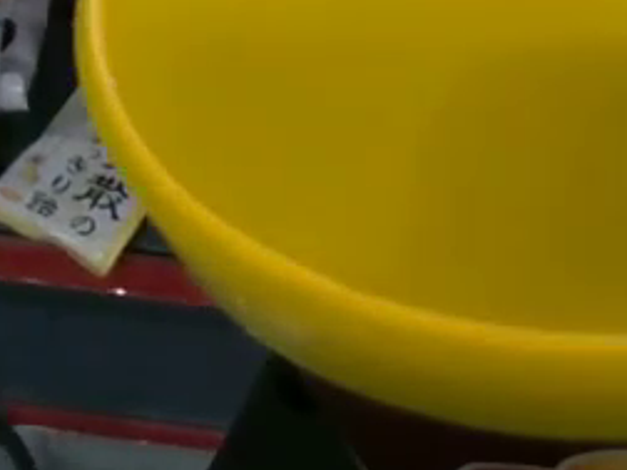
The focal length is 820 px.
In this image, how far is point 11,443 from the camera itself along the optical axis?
3.705 ft

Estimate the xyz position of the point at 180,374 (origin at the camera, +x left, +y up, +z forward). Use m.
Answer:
(0.159, -0.176, 1.110)

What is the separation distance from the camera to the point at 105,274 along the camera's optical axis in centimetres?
71.7

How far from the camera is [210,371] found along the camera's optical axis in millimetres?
1107

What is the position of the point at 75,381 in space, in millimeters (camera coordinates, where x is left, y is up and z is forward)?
(284, -182, 1118)

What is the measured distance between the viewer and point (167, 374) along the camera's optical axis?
111.1 cm

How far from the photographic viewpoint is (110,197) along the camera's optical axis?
0.73 meters

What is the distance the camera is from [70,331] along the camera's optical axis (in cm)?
114.1

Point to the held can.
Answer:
(610, 73)

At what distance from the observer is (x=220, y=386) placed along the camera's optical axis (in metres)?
1.10

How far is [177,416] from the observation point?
42.97 inches
